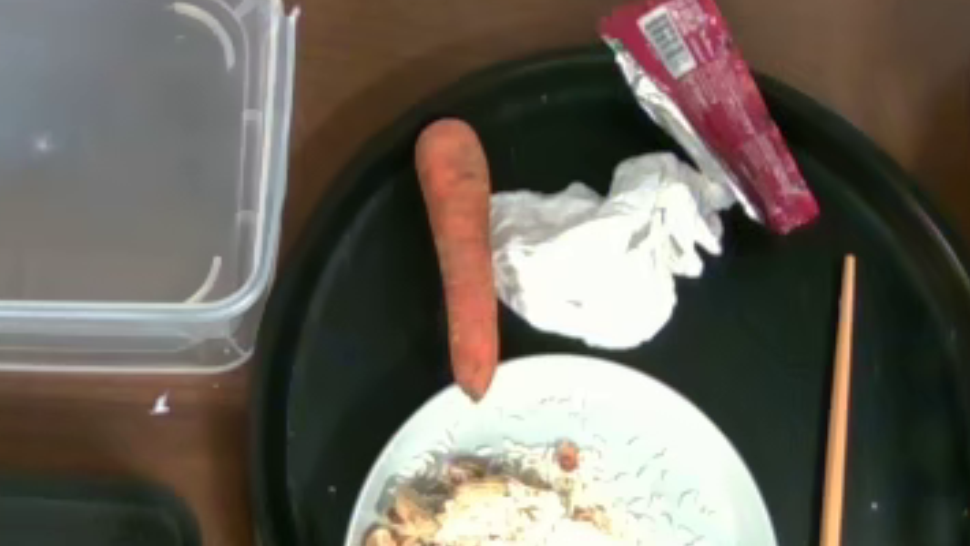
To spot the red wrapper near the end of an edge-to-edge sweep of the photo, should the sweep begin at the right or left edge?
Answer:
left
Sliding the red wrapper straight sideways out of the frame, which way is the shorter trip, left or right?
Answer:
right
